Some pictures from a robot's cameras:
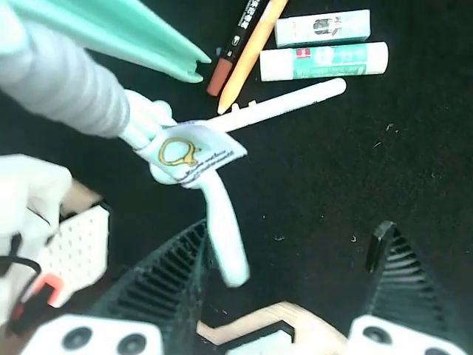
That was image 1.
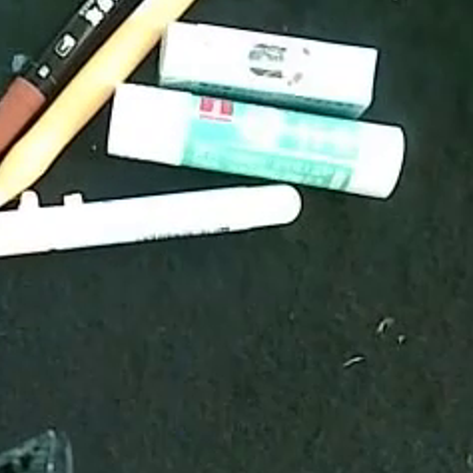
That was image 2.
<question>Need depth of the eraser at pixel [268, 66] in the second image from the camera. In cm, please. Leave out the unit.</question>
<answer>27.2</answer>
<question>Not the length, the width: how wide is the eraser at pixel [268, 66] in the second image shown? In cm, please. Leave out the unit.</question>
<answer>2.0</answer>
